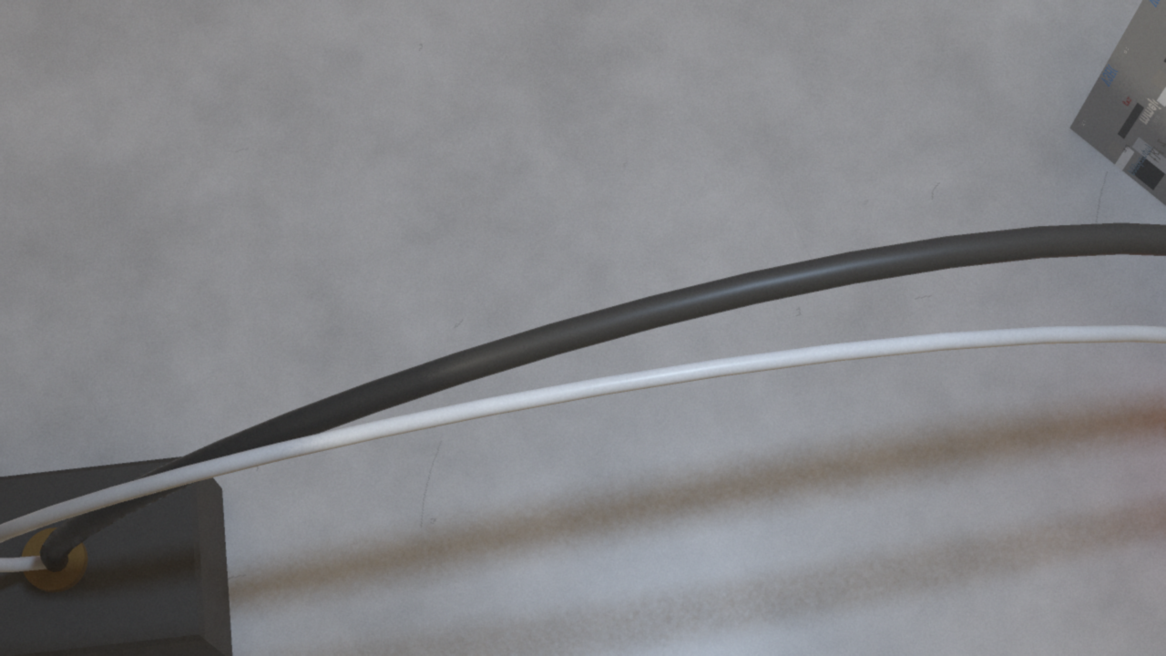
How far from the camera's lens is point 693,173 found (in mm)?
866

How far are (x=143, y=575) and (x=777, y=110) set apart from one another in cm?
33.2

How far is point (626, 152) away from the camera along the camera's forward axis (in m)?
0.87

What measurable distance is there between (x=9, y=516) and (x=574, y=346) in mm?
283

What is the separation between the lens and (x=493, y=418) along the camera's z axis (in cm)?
83.5

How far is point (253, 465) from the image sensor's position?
0.57m

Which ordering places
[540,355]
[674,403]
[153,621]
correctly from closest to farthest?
[540,355], [153,621], [674,403]

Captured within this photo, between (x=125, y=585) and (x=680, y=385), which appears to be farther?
(x=680, y=385)

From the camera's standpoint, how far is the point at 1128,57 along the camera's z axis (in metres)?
0.79

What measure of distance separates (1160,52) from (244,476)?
399 mm

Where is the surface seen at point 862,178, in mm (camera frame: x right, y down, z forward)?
(119, -64, 865)

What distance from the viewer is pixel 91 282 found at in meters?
0.85

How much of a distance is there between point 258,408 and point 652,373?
326 millimetres

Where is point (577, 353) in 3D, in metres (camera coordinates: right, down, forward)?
(-0.002, 0.011, 0.843)

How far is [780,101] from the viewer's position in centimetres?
87.5

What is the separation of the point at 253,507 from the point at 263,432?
215 millimetres

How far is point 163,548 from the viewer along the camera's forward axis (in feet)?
2.48

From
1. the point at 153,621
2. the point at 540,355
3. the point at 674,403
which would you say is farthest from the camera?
the point at 674,403

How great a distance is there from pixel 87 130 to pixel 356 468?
0.631ft

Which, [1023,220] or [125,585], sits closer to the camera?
[125,585]

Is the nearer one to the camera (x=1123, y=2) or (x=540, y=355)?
(x=540, y=355)

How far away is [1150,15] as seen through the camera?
756mm

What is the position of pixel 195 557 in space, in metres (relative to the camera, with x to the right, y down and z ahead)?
(-0.145, 0.085, 0.756)
